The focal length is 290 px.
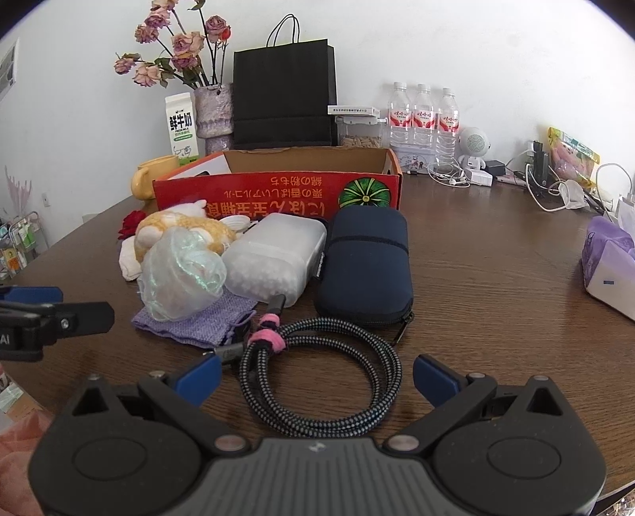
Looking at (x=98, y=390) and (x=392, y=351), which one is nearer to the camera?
(x=98, y=390)

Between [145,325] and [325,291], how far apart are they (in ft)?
0.468

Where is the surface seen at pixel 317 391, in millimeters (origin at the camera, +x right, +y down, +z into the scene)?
(-1, 60, 163)

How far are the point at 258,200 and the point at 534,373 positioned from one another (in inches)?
12.96

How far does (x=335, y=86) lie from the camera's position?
1.984 feet

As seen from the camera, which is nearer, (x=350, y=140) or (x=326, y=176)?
(x=326, y=176)

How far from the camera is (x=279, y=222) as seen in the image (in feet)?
0.828

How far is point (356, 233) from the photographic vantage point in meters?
0.241

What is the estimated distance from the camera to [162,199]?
35.6 centimetres

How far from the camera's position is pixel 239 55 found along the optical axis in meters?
0.552

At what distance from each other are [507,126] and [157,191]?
83.6 cm

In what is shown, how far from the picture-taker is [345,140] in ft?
2.061

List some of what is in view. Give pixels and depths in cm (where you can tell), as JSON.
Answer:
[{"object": "coiled braided cable", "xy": [326, 373]}, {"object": "crumpled clear bag", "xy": [181, 274]}, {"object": "yellow-and-white plush toy", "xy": [206, 228]}, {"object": "navy zip case", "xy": [365, 262], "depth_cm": 21.6}, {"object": "purple drawstring pouch", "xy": [199, 322], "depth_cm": 20.2}, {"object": "red cardboard box", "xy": [274, 191], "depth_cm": 32.8}]

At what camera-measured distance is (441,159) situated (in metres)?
0.658

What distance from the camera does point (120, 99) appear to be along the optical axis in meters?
0.738

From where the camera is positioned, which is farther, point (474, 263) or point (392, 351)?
point (474, 263)

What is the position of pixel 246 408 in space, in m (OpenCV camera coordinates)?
(-0.041, 0.068, 0.153)

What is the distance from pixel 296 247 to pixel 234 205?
0.168 meters
